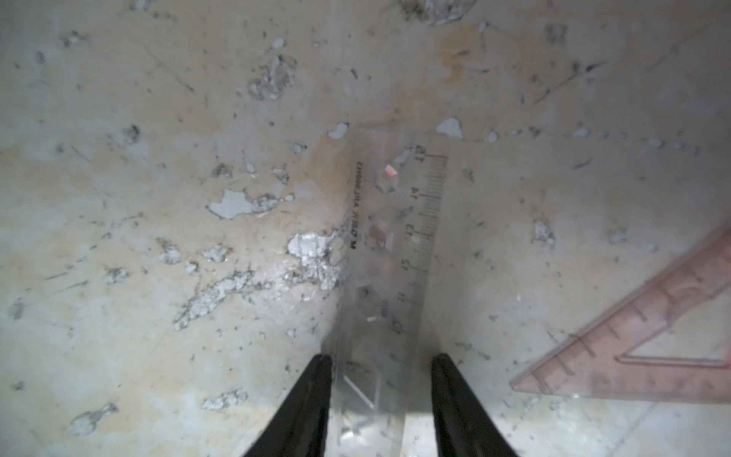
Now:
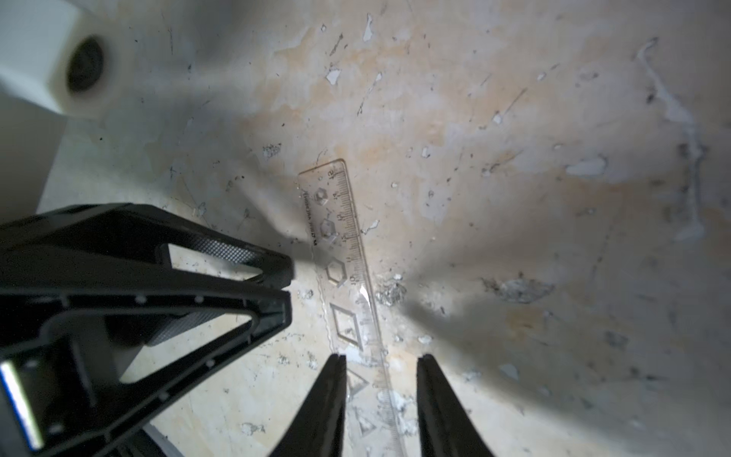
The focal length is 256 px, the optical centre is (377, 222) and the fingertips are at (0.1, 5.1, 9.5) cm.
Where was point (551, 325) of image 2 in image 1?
[489, 41]
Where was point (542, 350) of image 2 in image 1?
[483, 80]
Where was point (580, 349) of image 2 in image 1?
[523, 61]
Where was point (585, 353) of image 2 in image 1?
[528, 65]
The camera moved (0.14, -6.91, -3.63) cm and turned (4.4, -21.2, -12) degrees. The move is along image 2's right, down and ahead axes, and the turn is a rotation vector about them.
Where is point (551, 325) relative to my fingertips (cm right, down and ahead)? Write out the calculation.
Match in image 1: (489, 41)
Lens distortion: small
Without the rotation = (489, 41) rotated by (-4.4, 21.2, 12) degrees = (668, 63)
Shift in y = 63 - 325 = -262 px
Pixels from centre = 63 - 222 = -159 px
Depth = (focal length * move down - pixels from centre * move ahead) / shift = (256 * (-6.91) - (-159) * (-3.63)) / (-262) = (-1768.96 - 577.17) / (-262) = -2346.13 / (-262) = 9.0 cm
Right of the camera ~ 6.1 cm
Down from the camera ~ 3.4 cm
Offset = (right, down, depth) - fingertips = (6.1, 3.4, 9.0) - (0.1, 5.1, 9.5) = (6.0, -1.7, -0.5) cm
Between the fingers? no
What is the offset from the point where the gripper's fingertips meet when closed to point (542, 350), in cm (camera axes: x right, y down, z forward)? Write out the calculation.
Match in image 1: (483, 80)
Lens distortion: small
Without the rotation = (483, 80) rotated by (-4.4, 21.2, 12) degrees = (649, 110)
Shift in y = 110 - 350 = -240 px
Pixels from centre = 110 - 222 = -112 px
Depth = (focal length * move down - pixels from centre * move ahead) / shift = (256 * (-6.91) - (-112) * (-3.63)) / (-240) = (-1768.96 - 406.56) / (-240) = -2175.52 / (-240) = 9.1 cm
Right of the camera ~ 5.9 cm
Down from the camera ~ 4.2 cm
Offset = (right, down, depth) - fingertips = (5.9, 4.2, 9.1) - (0.1, 5.1, 9.5) = (5.8, -0.9, -0.4) cm
Between the fingers? no
